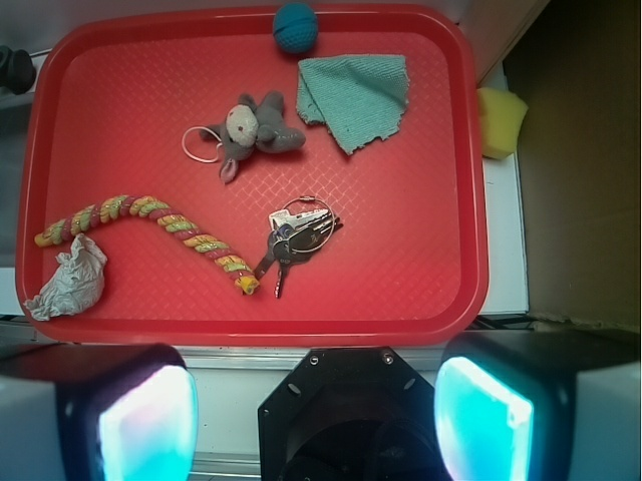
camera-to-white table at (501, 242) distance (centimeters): 29
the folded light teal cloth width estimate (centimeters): 10
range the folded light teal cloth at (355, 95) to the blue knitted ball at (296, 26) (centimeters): 8
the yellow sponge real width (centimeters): 4
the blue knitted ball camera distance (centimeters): 28
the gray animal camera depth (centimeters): 26
